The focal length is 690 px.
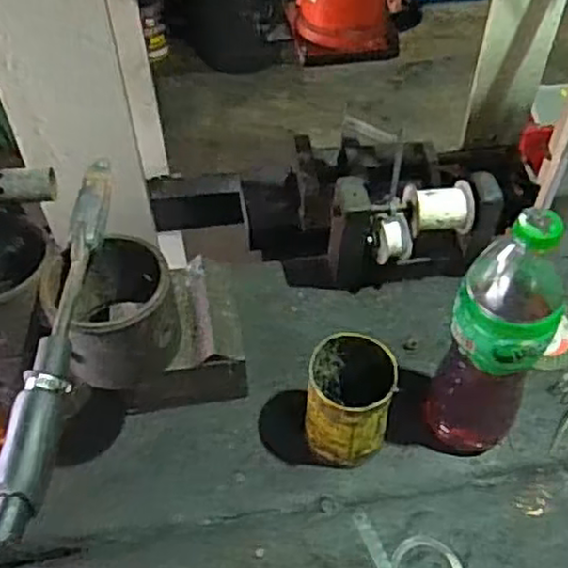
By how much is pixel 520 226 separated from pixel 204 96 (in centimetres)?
210.5

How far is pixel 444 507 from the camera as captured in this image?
626mm

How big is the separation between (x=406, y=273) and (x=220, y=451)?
0.899ft

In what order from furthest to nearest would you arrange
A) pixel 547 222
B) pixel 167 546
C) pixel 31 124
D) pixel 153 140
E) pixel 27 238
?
pixel 153 140, pixel 31 124, pixel 167 546, pixel 27 238, pixel 547 222

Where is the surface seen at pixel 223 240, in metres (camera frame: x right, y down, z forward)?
(-0.119, -0.086, 1.367)

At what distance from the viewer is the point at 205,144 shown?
2319 millimetres

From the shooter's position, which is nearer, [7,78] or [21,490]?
[21,490]

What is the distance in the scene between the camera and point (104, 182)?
522 millimetres

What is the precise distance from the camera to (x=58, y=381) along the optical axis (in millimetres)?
430

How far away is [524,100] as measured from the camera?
1.21m

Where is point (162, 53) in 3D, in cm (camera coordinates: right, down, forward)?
(-44.6, -84.7, 256.7)

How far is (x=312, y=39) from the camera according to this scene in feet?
2.82

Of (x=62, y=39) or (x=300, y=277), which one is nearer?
(x=62, y=39)

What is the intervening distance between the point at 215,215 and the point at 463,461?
2.653 feet

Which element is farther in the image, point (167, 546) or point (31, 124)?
point (31, 124)

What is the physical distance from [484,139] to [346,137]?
33.3cm

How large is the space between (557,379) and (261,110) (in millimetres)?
1884

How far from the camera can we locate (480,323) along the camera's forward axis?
51.5cm

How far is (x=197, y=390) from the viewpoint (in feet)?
2.09

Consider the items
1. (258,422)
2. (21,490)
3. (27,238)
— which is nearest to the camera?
(21,490)

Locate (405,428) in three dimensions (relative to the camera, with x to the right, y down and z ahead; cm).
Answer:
(11.9, 14.0, 67.1)

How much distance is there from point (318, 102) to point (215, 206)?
1219mm

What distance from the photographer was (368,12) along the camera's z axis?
0.83m
